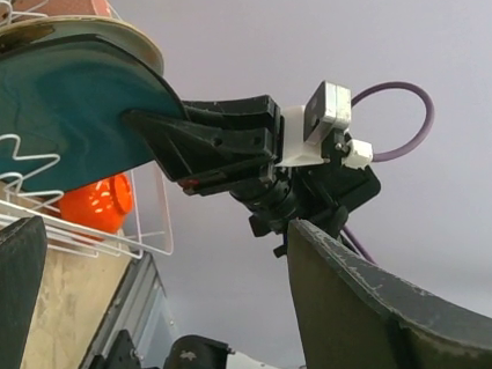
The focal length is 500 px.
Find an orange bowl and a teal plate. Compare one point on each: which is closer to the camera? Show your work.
Orange bowl: pixel (95, 205), depth ≈ 56.4 cm
Teal plate: pixel (44, 89), depth ≈ 37.6 cm
Depths: 37.6 < 56.4
Closer: teal plate
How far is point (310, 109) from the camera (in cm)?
41.3
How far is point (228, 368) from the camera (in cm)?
55.7
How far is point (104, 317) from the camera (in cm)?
66.8
